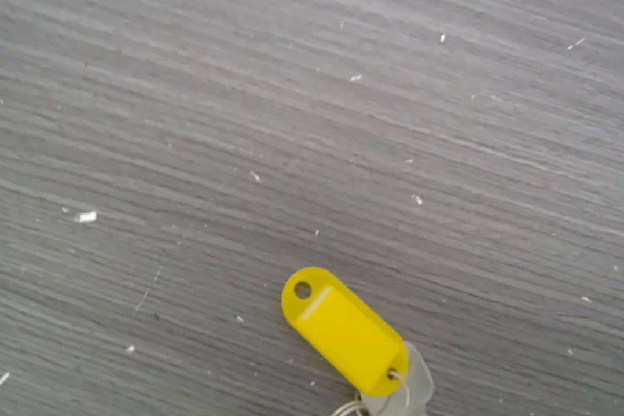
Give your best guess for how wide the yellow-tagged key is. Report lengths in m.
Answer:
Best guess: 0.022 meters.
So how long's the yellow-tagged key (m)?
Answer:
0.050 meters or so.
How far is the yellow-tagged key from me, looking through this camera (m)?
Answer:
That's 0.129 meters.
